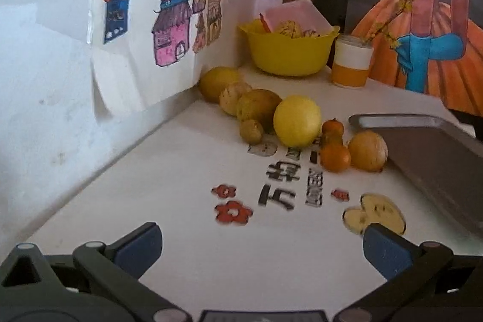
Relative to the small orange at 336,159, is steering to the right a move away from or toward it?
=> toward
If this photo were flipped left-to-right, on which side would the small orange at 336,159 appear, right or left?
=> left
